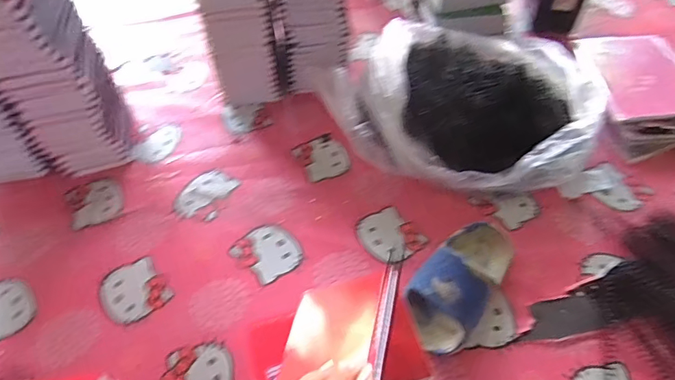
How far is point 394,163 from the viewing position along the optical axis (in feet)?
2.059

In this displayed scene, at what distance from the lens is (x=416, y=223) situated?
1.961ft

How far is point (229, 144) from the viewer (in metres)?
0.681

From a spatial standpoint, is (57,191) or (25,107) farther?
(57,191)

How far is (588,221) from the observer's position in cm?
58.4

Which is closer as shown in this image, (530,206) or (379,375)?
(379,375)

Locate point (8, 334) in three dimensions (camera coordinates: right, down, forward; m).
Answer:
(-0.378, 0.166, 0.522)

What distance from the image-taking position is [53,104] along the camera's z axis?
55.9cm

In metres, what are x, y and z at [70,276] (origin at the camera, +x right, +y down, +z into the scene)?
(-0.331, 0.108, 0.563)

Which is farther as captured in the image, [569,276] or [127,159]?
[127,159]

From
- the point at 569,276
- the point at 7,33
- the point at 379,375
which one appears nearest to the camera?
the point at 379,375

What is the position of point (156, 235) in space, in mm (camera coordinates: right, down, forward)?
(-239, 60, 597)

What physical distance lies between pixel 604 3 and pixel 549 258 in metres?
0.621

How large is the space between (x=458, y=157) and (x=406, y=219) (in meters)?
0.106

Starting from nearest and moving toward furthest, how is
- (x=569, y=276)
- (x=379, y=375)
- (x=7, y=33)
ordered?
(x=379, y=375), (x=7, y=33), (x=569, y=276)

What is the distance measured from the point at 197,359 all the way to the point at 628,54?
79.7 cm

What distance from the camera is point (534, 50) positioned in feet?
2.244

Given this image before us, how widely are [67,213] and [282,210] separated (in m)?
0.292

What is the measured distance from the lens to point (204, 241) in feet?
1.929

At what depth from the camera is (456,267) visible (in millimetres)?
492

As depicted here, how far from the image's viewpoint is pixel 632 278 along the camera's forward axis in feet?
1.697

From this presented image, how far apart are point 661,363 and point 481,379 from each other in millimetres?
190

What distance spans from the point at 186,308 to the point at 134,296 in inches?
2.64
